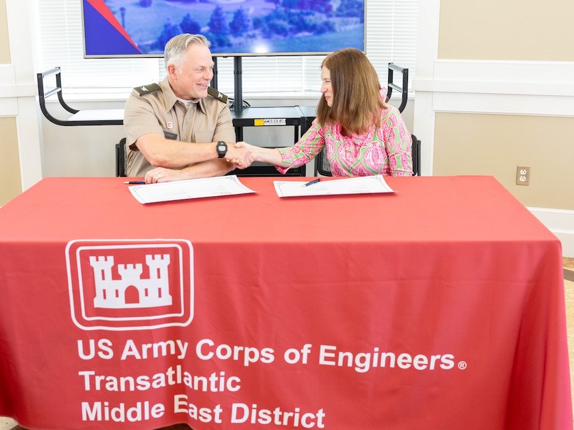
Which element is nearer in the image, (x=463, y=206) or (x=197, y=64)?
(x=463, y=206)

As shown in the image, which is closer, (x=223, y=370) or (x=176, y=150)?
(x=223, y=370)

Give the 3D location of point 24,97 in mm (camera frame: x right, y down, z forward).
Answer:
(-1386, -623, 3240)

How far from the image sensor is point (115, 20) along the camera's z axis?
9.82ft

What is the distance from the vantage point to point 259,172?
2.98 m

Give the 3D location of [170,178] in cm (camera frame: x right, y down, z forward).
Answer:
(-39, -12, 206)

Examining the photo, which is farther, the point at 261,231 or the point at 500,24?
the point at 500,24

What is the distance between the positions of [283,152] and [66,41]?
185cm

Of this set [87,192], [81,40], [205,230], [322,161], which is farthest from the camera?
[81,40]

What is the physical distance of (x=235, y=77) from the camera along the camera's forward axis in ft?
10.4

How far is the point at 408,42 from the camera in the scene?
3.63 metres

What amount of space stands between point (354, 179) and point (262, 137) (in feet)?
5.59

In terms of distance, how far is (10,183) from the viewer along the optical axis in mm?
3352

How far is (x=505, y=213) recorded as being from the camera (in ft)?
5.43

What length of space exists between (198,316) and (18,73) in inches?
90.2

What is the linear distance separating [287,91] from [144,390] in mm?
2515

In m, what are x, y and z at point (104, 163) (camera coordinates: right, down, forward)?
(-1.06, -0.30, 3.58)

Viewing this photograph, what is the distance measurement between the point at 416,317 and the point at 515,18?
2.13m

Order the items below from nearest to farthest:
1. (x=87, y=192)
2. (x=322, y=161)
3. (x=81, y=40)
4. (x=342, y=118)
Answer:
(x=87, y=192), (x=342, y=118), (x=322, y=161), (x=81, y=40)

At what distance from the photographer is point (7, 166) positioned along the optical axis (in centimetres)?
332

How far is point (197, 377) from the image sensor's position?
155cm

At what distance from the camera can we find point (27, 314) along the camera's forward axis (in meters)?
1.49

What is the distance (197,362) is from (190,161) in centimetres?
91
